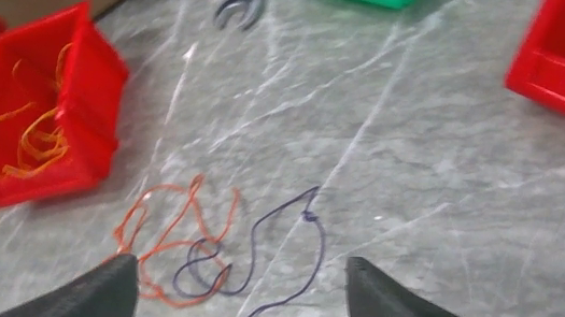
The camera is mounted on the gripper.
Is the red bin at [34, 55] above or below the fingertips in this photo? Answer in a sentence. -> The red bin at [34, 55] appears above the fingertips in the photo.
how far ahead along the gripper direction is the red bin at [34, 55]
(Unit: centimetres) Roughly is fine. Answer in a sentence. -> Along where the gripper points, the separation between its tips and the red bin at [34, 55] is 36 centimetres.
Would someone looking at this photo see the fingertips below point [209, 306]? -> No.
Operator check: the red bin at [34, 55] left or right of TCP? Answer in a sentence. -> Horizontally, the red bin at [34, 55] is offset from the gripper to the left.
